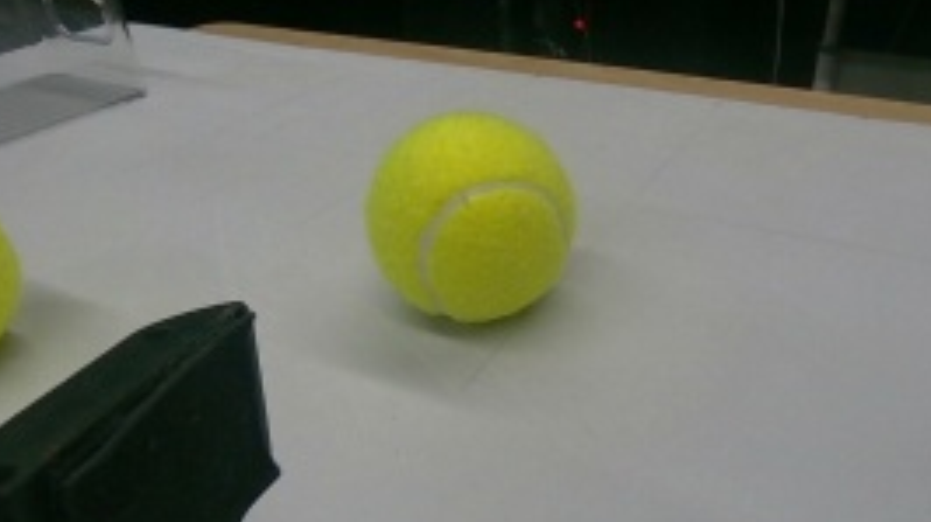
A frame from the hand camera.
Prompt: Estimate the tennis ball at pixel (467, 211)'s real width, not how big it looks in the image. Give it in cm.
Response: 6.4

